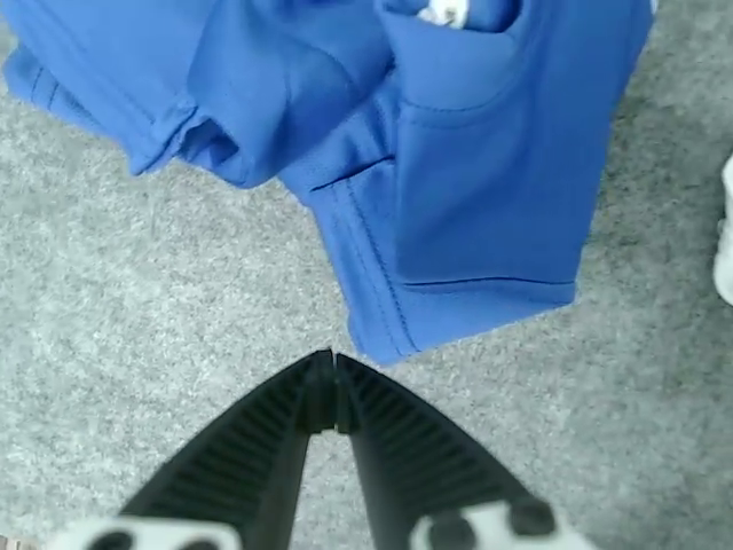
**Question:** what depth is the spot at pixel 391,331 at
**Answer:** 19.4 centimetres

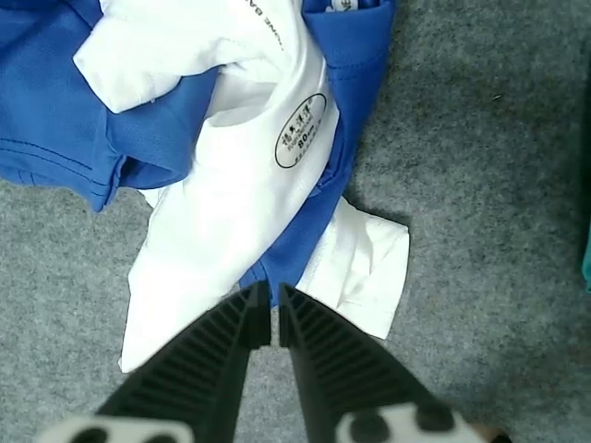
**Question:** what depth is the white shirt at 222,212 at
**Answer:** 17.5 centimetres

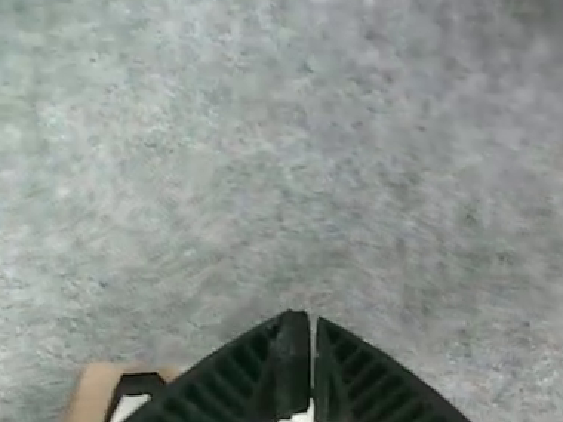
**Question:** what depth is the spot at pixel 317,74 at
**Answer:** 18.9 centimetres

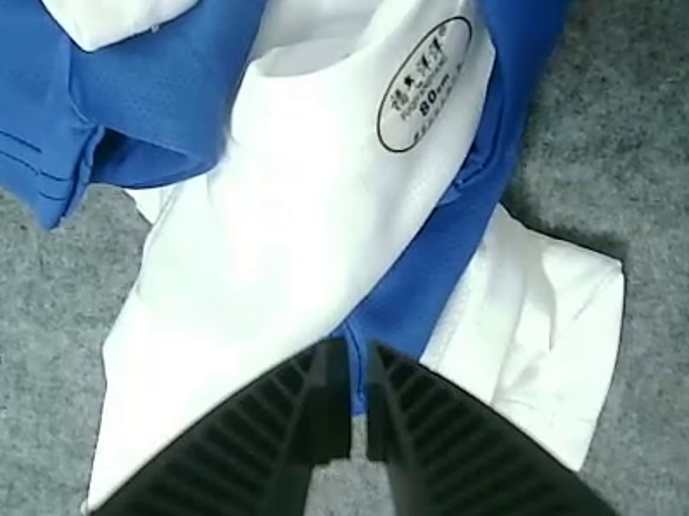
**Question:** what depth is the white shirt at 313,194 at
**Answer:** 17.2 centimetres

